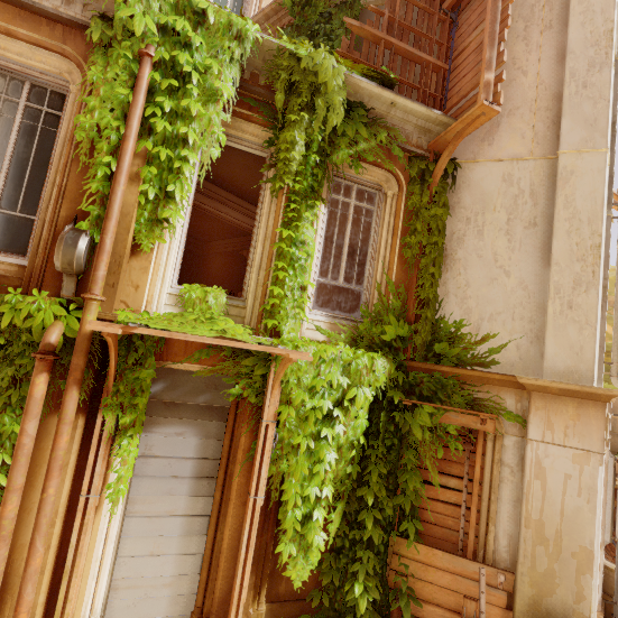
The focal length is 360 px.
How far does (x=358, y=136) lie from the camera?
6255mm

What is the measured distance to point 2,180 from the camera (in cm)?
517

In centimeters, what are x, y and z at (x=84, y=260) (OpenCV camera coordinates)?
(-274, -59, 453)

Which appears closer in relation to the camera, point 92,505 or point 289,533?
point 92,505

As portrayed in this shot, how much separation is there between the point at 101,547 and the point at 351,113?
756 centimetres

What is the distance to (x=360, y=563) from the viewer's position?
18.6 feet

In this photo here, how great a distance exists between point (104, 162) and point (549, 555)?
816 cm

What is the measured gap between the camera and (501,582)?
5.17 m

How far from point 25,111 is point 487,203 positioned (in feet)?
24.4

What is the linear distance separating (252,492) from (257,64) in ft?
21.6

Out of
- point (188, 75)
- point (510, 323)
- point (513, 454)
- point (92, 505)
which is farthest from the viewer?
point (510, 323)

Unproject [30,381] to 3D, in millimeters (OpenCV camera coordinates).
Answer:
(-3119, 821, 4164)

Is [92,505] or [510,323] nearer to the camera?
[92,505]

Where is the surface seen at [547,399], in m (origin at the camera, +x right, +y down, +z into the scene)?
(3.66, 1.39, 5.34)

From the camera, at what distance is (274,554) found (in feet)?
19.1

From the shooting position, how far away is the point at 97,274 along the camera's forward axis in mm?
4520

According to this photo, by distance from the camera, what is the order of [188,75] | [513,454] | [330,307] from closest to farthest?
[188,75] < [513,454] < [330,307]

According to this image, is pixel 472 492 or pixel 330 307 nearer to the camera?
pixel 472 492

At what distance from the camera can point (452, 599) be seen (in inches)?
213

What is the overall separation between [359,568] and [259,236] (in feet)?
18.1

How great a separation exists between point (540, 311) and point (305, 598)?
243 inches

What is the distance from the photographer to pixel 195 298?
18.3 feet

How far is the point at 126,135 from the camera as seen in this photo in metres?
4.74
